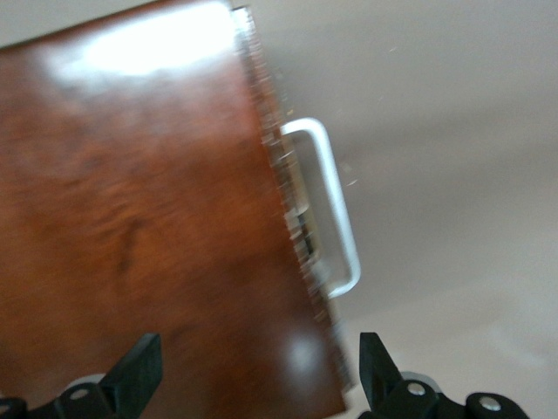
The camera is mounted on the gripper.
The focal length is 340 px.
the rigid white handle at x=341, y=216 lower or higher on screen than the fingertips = higher
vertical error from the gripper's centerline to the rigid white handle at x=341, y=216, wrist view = up 3.2 centimeters
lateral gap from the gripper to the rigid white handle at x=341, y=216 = right 9.2 centimeters
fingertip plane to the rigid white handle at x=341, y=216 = 30.5 centimeters
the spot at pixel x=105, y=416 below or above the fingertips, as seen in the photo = below
